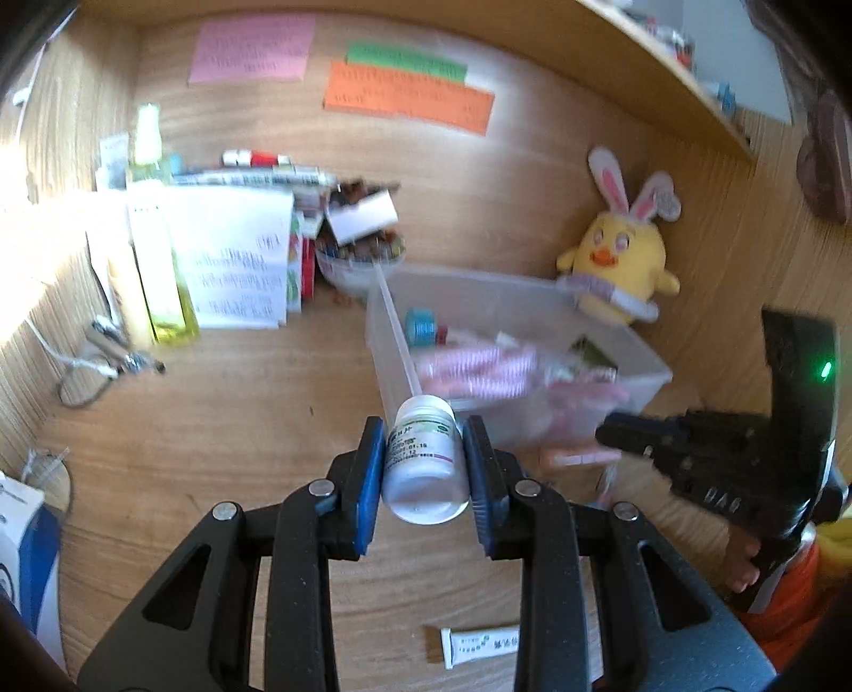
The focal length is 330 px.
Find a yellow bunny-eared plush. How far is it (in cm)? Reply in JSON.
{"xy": [622, 250], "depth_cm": 39.0}
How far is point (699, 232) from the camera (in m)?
0.350
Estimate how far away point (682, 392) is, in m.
0.364
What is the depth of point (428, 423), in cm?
10.5
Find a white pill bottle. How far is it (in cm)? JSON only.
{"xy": [424, 484], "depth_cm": 8.9}
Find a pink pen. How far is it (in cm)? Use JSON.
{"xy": [235, 157], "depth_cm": 28.3}
